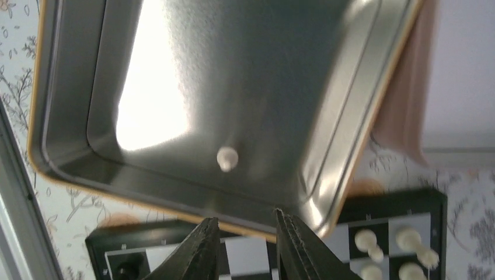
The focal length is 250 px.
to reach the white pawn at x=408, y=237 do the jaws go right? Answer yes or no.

Yes.

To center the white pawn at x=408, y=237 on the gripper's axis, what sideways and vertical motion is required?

Right: 11.9cm, down: 7.7cm.

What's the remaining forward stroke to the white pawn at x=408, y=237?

7.3cm.

